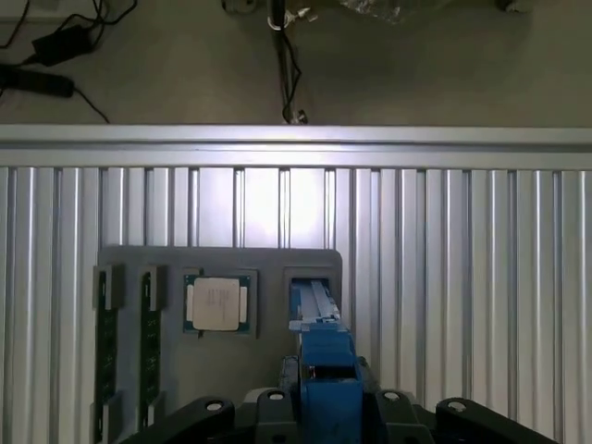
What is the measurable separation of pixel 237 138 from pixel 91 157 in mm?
129

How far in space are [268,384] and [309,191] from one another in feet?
0.548

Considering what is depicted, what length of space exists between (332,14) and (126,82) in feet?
2.296

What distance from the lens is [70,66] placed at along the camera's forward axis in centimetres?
116.2

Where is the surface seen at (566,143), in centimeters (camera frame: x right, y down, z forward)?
(23.9, -7.3, 31.6)

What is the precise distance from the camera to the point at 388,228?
316 millimetres

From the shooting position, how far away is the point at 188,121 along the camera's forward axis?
116.9cm

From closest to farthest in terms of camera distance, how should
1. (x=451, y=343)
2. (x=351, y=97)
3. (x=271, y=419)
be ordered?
(x=271, y=419)
(x=451, y=343)
(x=351, y=97)

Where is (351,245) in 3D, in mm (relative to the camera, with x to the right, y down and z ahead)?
(49, 17, 315)

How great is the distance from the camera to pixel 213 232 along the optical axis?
31.5 cm

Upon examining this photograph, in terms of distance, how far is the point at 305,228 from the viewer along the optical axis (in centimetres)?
31.5

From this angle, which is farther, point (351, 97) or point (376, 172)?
point (351, 97)

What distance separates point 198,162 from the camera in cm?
31.5

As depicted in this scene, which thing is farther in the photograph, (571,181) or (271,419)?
(571,181)

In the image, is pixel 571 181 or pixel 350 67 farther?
pixel 350 67

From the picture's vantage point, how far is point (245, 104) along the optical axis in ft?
3.840

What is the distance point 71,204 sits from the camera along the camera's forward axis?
31.6cm

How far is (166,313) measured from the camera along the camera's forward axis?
30.5 cm

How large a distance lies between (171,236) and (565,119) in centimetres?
133.8

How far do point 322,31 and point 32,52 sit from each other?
93.1cm

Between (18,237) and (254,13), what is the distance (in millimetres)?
1113

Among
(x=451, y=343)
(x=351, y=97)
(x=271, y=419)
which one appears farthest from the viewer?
(x=351, y=97)

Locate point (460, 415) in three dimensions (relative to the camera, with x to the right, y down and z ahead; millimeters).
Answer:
(41, 48, 90)
